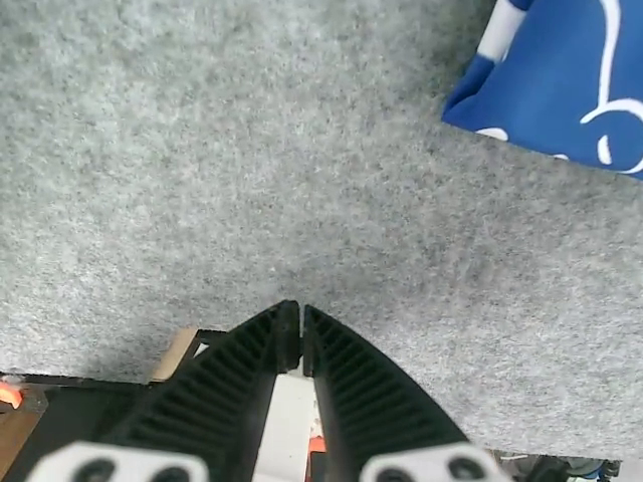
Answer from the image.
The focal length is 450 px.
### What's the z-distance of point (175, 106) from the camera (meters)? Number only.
0.162

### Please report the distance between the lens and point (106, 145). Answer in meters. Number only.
0.174

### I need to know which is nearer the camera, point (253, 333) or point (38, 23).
point (253, 333)

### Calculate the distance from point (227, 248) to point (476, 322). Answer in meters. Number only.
0.121

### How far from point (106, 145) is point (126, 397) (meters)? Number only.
0.169

